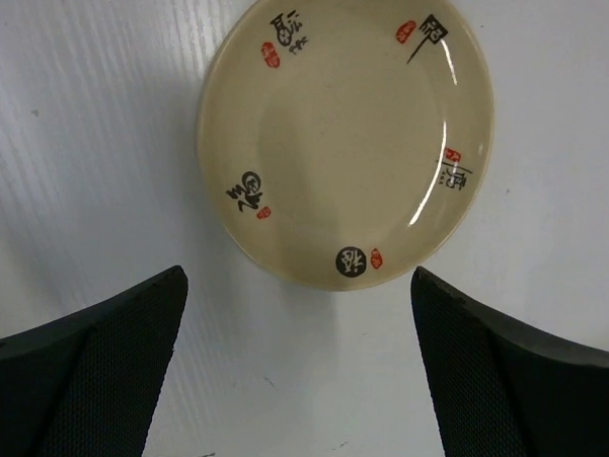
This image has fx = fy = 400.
Give me the depth of the surface at (572,295).
Answer: It's roughly 29.1 cm from the lens.
Now find how far the surface at (468,78) is from the surface at (101,55).
Answer: My estimate is 16.9 cm.
Work out how far the surface at (513,88) is from the camera's viewpoint.
Answer: Looks like 22.4 cm.
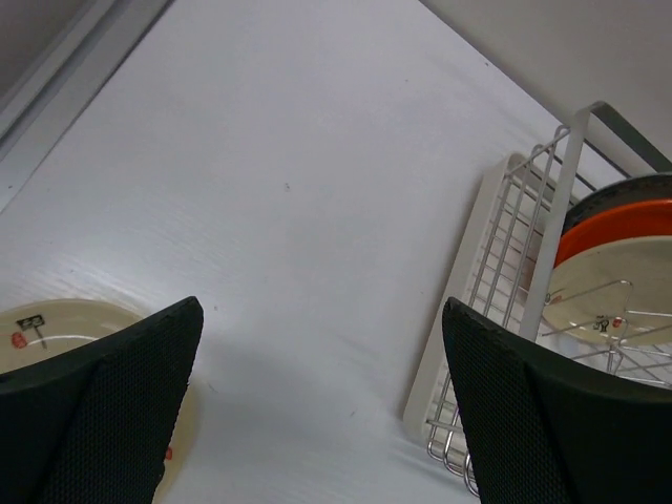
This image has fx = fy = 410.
Give me the depth of the surface at (353,150).
Answer: It's roughly 38.1 cm from the lens.
Now find how far the surface at (356,155) is from the surface at (353,150).
Answer: My estimate is 0.6 cm.
Work out how far the surface at (150,353) is from the camera's viewpoint.
Answer: Looks like 10.7 cm.
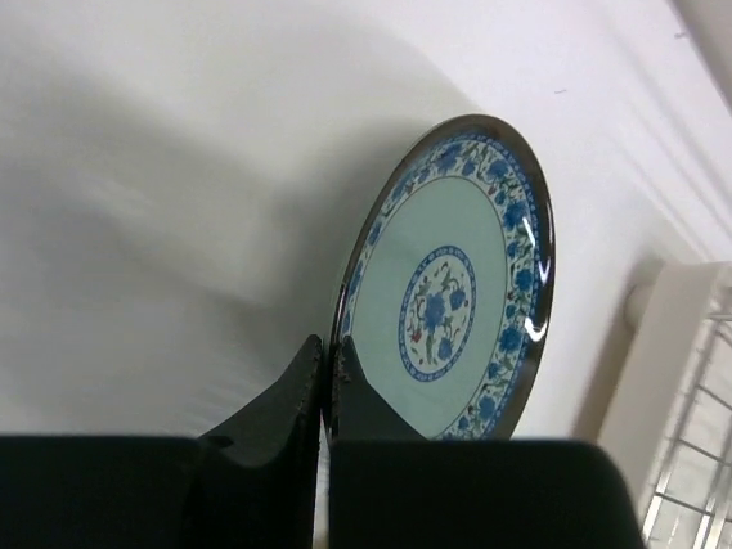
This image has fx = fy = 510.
Give me the depth of the surface at (474,432).
Answer: It's roughly 20.4 cm from the lens.
Now find how far the surface at (686,336) is from the surface at (474,432).
Answer: My estimate is 14.6 cm.
Work out how far the surface at (544,306) is from the camera's viewpoint.
Answer: Looks like 22.2 cm.
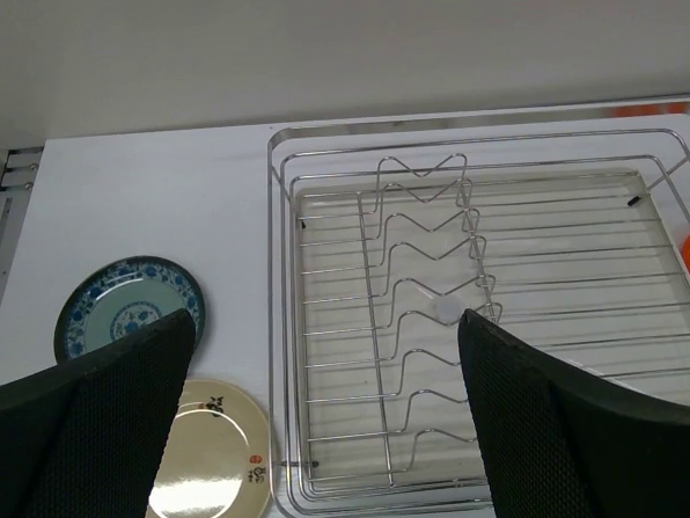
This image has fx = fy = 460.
Give me the depth of the surface at (190,121).
Answer: It's roughly 56.8 cm from the lens.
Now find how far the surface at (346,206) is from the surface at (176,221).
Answer: My estimate is 19.6 cm.
Work out how far the surface at (0,64) is from the camera's viewpoint.
Answer: Looks like 46.8 cm.
